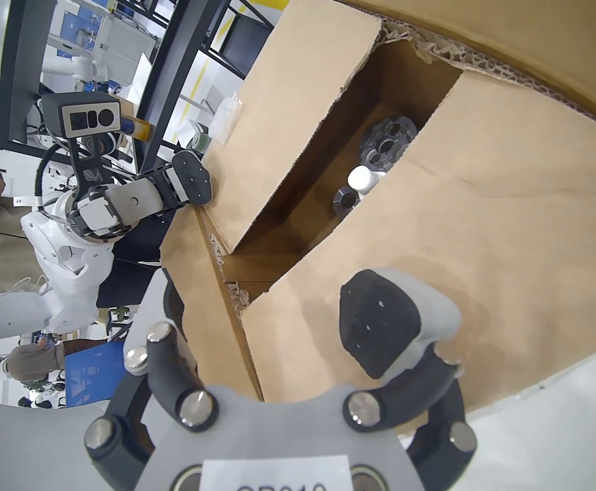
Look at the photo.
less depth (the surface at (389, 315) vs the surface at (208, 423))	The surface at (208, 423).
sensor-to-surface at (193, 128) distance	129.2 centimetres.
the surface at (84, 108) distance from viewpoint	19.9 centimetres.
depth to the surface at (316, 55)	14.9 centimetres.
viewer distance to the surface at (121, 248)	68.1 centimetres.
